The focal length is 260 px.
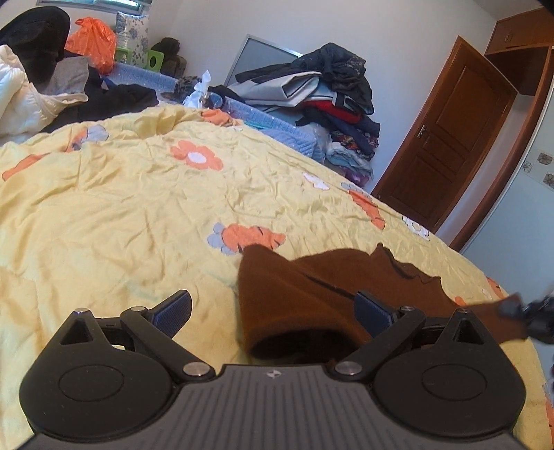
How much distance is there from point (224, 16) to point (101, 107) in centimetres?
238.6

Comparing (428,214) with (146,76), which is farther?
(428,214)

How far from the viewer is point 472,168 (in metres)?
2.048

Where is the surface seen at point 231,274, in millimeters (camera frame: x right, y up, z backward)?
(-39, -41, -243)

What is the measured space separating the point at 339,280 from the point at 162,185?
246 millimetres

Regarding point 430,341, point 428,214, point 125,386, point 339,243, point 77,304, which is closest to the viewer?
point 125,386

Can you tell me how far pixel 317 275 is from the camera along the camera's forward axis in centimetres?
28.2

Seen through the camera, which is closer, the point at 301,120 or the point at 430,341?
the point at 430,341

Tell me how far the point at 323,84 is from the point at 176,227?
183.1 centimetres

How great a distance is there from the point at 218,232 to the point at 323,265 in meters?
0.129

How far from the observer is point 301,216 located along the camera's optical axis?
15.50 inches

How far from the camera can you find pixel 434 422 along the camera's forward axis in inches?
1.37

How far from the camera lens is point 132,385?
48 mm

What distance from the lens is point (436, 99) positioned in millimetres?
1841

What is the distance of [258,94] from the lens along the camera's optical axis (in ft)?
5.560

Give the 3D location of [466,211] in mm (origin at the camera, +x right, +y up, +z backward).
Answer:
(1975, 198, -2091)

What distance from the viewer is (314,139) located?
0.928 meters

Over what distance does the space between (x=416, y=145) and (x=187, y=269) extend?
8.302ft

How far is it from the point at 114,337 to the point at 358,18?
2.640 meters

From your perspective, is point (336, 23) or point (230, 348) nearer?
point (230, 348)

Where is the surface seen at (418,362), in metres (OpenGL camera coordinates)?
(0.040, -0.036, -0.056)

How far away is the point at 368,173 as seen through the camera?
2058mm

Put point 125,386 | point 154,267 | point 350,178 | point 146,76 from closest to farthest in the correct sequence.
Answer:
1. point 125,386
2. point 154,267
3. point 146,76
4. point 350,178
